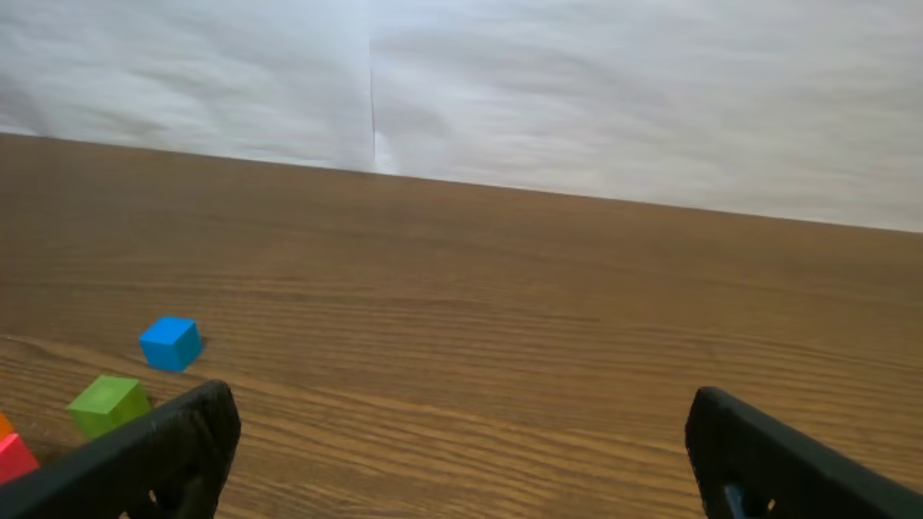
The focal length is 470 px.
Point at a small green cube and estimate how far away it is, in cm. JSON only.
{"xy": [110, 402], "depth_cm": 27.2}
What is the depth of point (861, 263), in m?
0.510
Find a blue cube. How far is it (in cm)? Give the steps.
Location: (170, 343)
Endpoints: (170, 317), (170, 369)
Apparent size = 369 - 317 = 52 px
True size ≈ 3.7 cm
Depth = focal length * true size / apparent size = 470 * 3.7 / 52 = 33.4 cm
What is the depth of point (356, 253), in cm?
48.0
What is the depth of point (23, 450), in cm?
22.8
